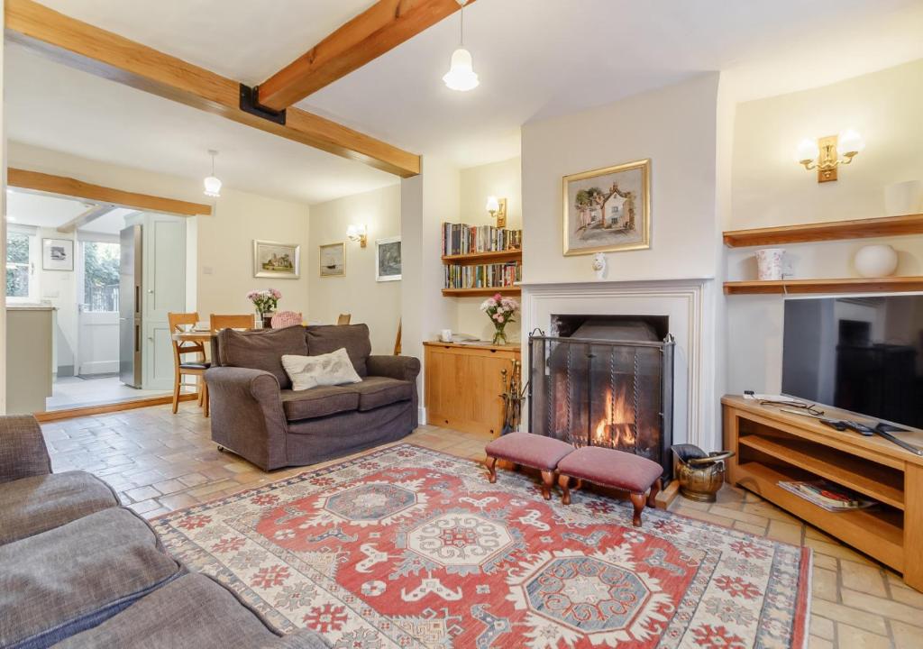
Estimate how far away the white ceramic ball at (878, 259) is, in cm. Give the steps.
Endpoints: (853, 261), (898, 261)
Real size ≈ 25.3 cm
Size in pixels = 898 − 853 = 45 px
Focal length ≈ 430 px
Depth = focal length × real size ÷ size in pixels = 430 × 25.3 ÷ 45 = 241.8 cm
